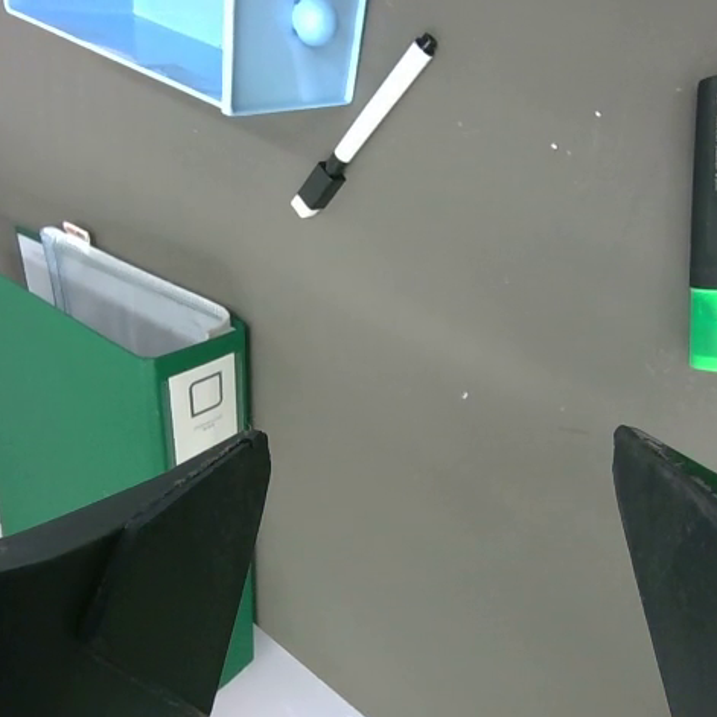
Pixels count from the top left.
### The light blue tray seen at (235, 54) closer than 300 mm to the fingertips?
Yes.

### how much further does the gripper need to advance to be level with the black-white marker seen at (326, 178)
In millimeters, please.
The axial distance from the jaws to the black-white marker seen at (326, 178) is 184 mm.

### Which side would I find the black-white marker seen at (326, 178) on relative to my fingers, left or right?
Aligning the TCP with the black-white marker seen at (326, 178) requires a shift to the left.

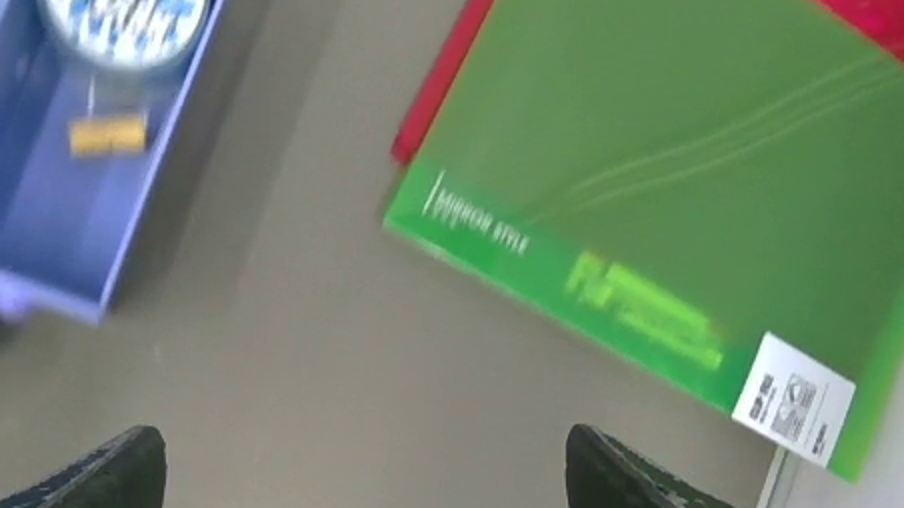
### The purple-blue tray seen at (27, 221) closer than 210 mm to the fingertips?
No.

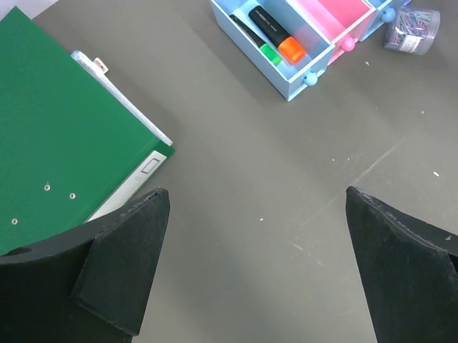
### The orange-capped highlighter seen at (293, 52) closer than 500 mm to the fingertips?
Yes.

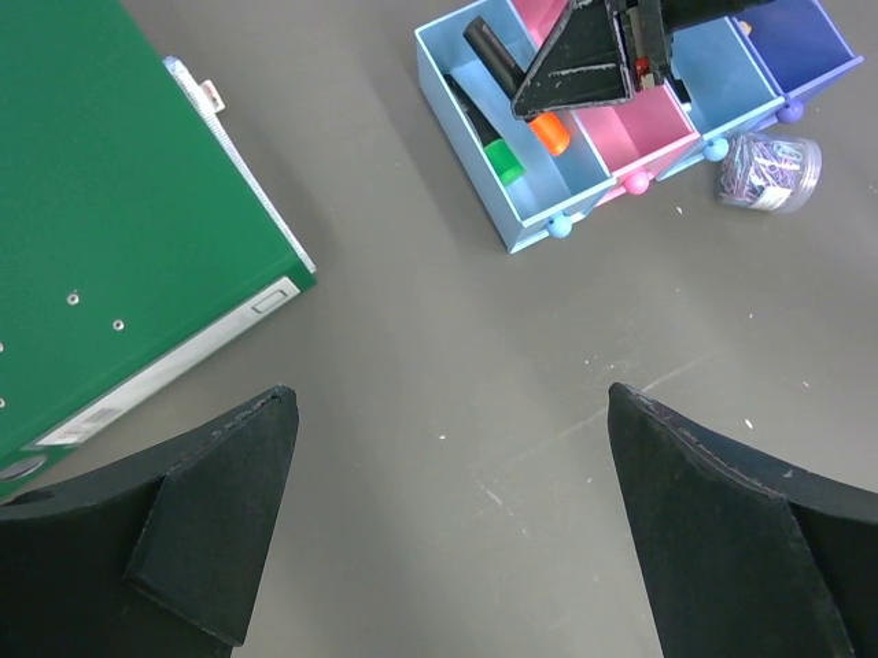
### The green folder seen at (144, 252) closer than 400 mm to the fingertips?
Yes.

